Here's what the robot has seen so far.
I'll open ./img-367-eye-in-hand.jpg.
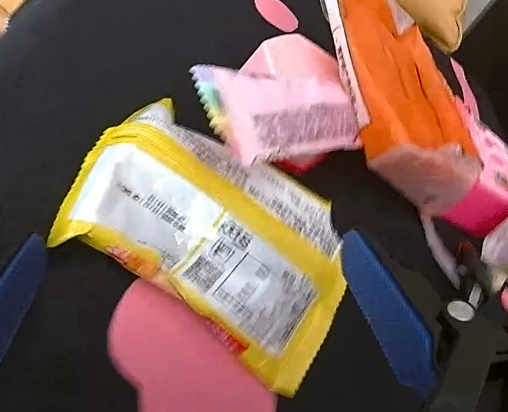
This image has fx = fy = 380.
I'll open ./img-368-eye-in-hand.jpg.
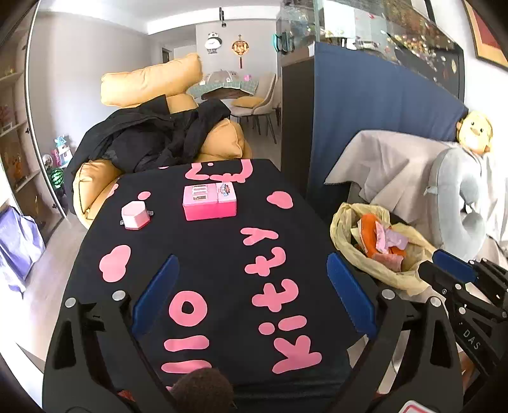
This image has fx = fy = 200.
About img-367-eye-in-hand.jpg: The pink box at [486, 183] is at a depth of 214 millimeters.
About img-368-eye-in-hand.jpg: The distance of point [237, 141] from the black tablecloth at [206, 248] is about 456 millimeters.
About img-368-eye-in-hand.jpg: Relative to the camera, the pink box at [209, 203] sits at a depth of 384 millimeters.
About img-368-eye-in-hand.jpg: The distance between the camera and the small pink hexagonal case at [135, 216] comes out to 354 millimeters.
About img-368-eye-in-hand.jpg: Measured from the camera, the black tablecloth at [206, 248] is 340 millimeters away.
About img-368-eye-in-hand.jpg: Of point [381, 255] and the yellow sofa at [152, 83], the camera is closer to point [381, 255].
